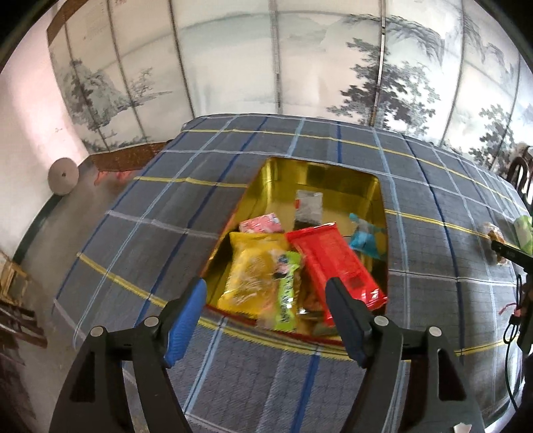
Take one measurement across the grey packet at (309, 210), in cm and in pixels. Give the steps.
True size ≈ 3.3 cm
Opposite edges: (295, 209), (322, 211)
Size in the image = sqrt((322 - 295)^2 + (211 - 209)^2) = 27 px
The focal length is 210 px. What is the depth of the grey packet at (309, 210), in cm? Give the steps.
Distance from the camera = focal length * true size / size in the image = 210 * 3.3 / 27 = 25.7 cm
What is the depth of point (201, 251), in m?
0.259
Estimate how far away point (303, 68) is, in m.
0.739
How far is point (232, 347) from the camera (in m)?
0.181
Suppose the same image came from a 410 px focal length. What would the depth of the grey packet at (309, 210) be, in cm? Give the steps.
Distance from the camera = focal length * true size / size in the image = 410 * 3.3 / 27 = 50.1 cm
